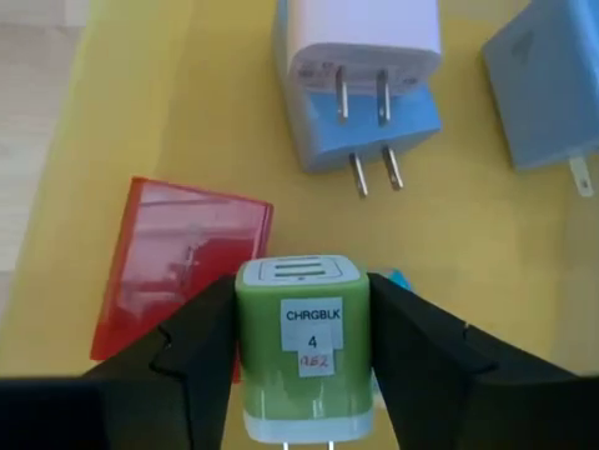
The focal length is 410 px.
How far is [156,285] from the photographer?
111 millimetres

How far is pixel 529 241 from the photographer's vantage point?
17.2 cm

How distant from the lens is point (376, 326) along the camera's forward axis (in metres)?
0.10

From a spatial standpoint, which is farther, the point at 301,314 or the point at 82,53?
the point at 82,53

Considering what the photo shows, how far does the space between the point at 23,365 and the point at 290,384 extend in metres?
0.10

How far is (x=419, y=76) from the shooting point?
0.12 meters

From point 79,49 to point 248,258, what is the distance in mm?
108

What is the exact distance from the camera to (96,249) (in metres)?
0.14

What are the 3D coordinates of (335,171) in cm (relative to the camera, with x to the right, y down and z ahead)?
(1.3, -2.1, 15.9)

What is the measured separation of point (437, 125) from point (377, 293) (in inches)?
2.65

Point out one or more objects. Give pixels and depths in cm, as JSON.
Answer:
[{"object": "blue plug", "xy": [580, 86], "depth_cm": 13.8}, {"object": "green charger block", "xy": [303, 338], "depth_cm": 8.8}, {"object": "white plug", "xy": [361, 75], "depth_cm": 11.9}]

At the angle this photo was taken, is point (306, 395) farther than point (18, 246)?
No

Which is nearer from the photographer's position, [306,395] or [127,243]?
[306,395]

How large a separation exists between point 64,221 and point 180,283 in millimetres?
60

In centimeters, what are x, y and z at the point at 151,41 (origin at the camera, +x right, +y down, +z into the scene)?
(-5.8, -7.1, 15.2)

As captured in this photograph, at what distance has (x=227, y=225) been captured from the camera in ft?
0.38

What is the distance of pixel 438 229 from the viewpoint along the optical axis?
0.17m

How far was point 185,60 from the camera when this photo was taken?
0.15 metres
